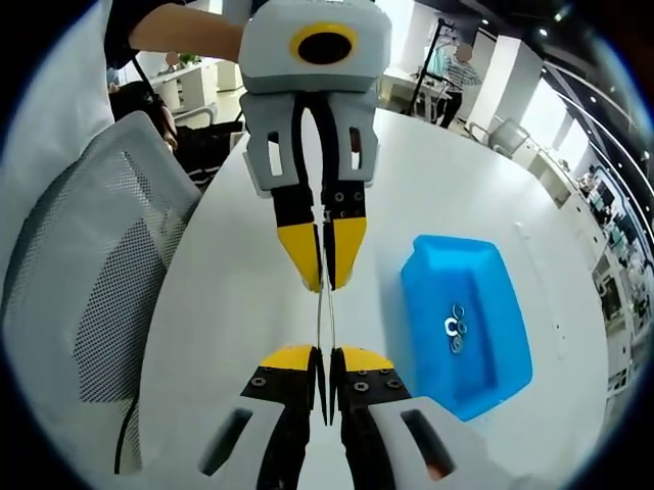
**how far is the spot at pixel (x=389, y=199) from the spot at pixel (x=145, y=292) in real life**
about 34 centimeters

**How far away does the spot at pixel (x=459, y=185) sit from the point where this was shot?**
about 36 centimeters

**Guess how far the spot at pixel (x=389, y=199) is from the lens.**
about 29 centimeters

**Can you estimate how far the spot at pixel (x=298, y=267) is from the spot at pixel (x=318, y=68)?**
about 11 centimeters

